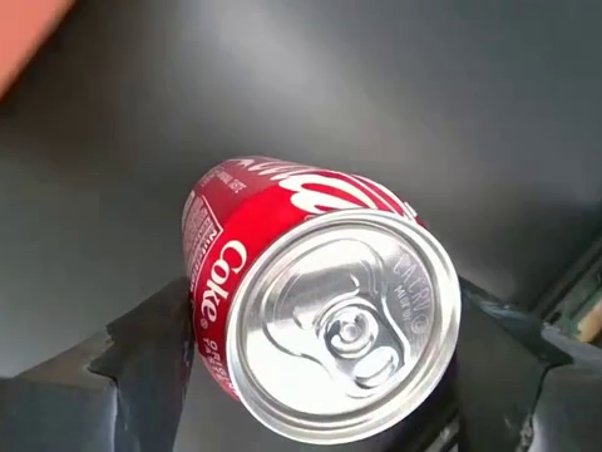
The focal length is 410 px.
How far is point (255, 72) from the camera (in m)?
0.224
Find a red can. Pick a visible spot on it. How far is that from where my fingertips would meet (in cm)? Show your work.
Where the fingertips would meet: at (304, 297), depth: about 10.9 cm
Red can: at (261, 196), depth: about 9.0 cm
Forward = object depth - fingertip depth = 9.0 - 10.9 = -1.9 cm
Right of the fingertips: about -1.1 cm
Down from the fingertips: about -2.6 cm
Distance = sqrt(forward^2 + right^2 + down^2) = sqrt((-1.9)^2 + (-1.1)^2 + (-2.6)^2) = 3.4 cm
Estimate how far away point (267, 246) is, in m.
0.077
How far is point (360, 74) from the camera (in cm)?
22.8
